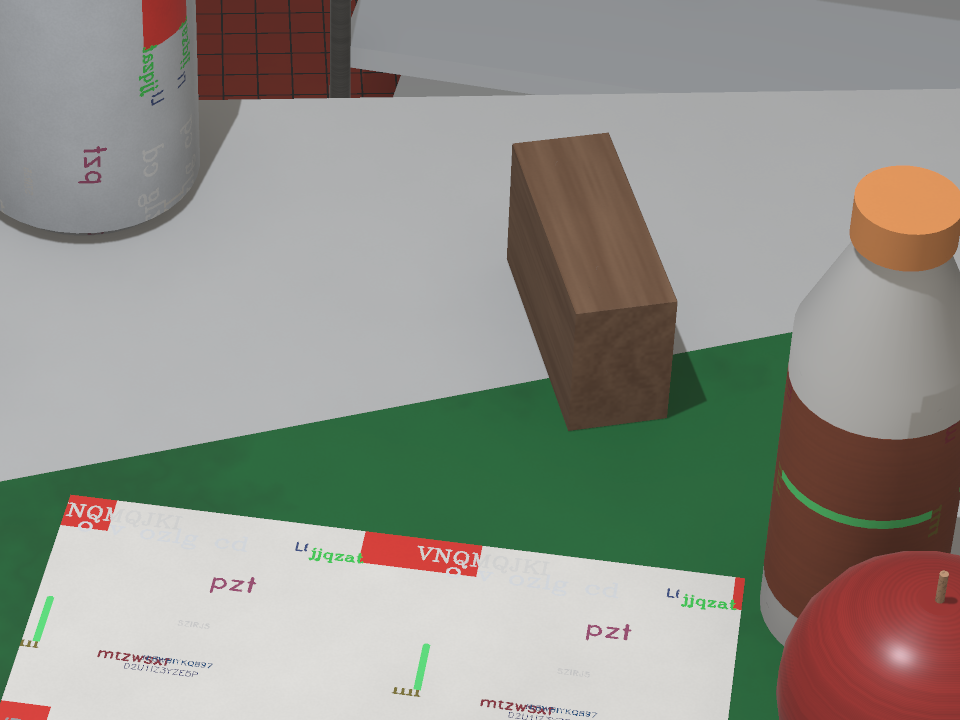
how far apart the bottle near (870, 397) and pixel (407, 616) about 16.7 cm
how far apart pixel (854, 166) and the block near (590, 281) about 16.7 cm
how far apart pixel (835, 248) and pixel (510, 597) about 20.4 cm
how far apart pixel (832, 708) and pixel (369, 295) about 27.4 cm
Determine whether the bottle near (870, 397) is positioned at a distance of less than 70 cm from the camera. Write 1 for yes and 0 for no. 0
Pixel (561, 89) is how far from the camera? about 211.3 cm
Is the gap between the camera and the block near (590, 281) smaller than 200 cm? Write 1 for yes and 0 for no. 1
